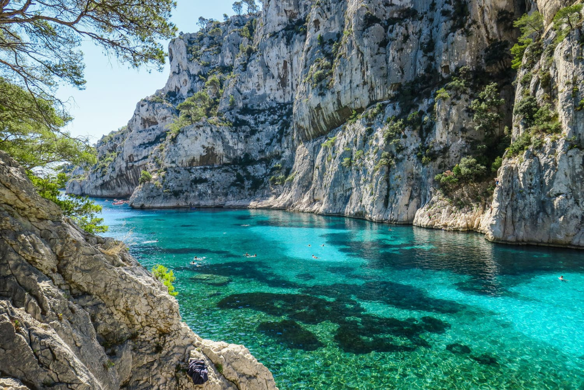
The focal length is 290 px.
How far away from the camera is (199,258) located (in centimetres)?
2525

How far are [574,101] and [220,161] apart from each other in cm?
7077

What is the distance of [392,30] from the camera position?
47.0 metres

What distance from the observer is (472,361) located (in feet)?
33.0

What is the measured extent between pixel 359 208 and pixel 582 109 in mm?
28107

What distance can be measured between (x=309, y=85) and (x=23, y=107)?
189ft

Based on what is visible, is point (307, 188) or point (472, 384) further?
point (307, 188)

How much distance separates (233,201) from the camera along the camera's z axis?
75.6m

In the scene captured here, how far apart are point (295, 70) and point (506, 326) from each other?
76059 mm

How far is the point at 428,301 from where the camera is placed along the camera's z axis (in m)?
15.3

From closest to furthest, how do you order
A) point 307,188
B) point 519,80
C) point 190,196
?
point 519,80, point 307,188, point 190,196

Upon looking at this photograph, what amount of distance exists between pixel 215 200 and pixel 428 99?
54067mm

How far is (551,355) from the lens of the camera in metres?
10.4

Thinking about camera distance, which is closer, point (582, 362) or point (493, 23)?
point (582, 362)

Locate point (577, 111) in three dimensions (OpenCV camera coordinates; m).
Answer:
(21.58, -6.29, 22.16)

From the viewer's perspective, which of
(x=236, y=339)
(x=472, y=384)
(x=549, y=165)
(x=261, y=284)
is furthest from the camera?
(x=549, y=165)

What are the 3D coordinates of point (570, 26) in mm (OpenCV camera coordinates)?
(22327, -13498, 23500)

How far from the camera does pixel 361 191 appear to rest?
46.5 meters

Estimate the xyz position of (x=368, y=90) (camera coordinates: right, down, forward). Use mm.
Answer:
(12838, -17603, 49531)

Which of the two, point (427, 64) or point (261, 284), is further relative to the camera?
point (427, 64)

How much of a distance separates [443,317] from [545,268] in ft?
38.3

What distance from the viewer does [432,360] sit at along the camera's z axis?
10141 millimetres

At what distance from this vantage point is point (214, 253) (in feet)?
89.0
